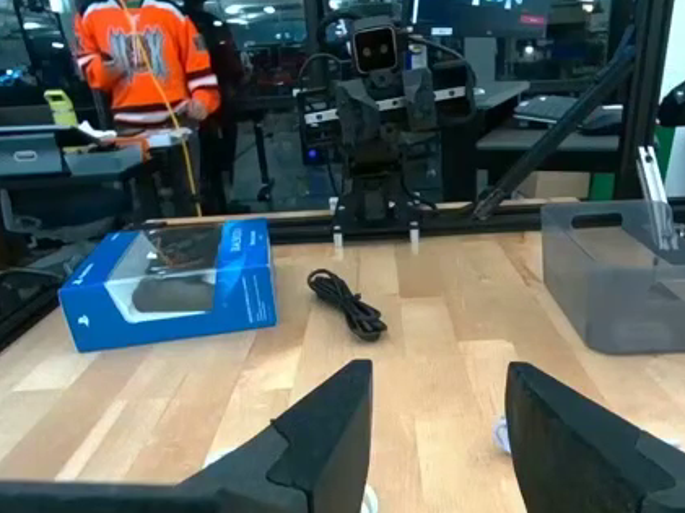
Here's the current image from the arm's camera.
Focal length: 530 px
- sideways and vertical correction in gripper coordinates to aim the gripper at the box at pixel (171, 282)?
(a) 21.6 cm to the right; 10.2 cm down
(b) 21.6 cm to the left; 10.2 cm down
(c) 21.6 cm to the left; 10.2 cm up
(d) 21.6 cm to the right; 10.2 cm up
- (b) 21.6 cm to the left; 10.2 cm down
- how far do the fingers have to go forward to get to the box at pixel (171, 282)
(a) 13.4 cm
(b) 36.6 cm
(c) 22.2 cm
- (b) 36.6 cm
